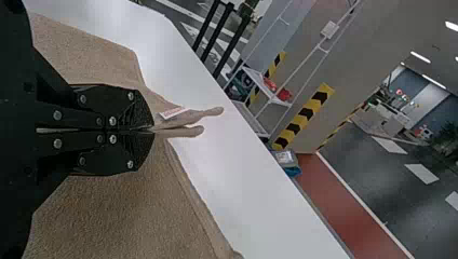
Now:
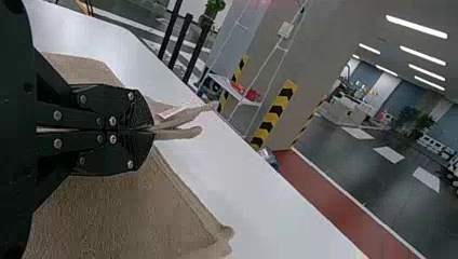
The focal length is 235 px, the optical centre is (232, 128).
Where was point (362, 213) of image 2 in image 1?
[381, 233]
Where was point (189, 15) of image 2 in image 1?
[231, 4]
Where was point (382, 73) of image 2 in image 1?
[428, 84]
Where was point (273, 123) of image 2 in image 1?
[301, 126]
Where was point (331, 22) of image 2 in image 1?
[382, 26]
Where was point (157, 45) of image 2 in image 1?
[195, 30]
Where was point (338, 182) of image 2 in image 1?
[361, 196]
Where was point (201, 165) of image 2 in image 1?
[228, 190]
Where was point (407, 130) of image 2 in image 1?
[447, 148]
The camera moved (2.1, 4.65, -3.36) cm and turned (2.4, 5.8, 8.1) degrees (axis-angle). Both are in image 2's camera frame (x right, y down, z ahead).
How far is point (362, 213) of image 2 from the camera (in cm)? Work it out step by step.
Match in image 1: (381, 233)
Lens distortion: small
Without the rotation = (381, 233) rotated by (-2.4, -5.8, -8.1) degrees = (365, 219)
Parallax in y = 219 - 213 = 6 px, too small to triangulate
Estimated depth: about 239.9 cm
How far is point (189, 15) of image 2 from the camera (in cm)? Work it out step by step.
Match in image 1: (231, 4)
Lens distortion: small
Without the rotation = (231, 4) rotated by (-2.4, -5.8, -8.1) degrees = (191, 18)
Parallax in y = 18 - 15 = 3 px, too small to triangulate
Estimated depth: about 234.9 cm
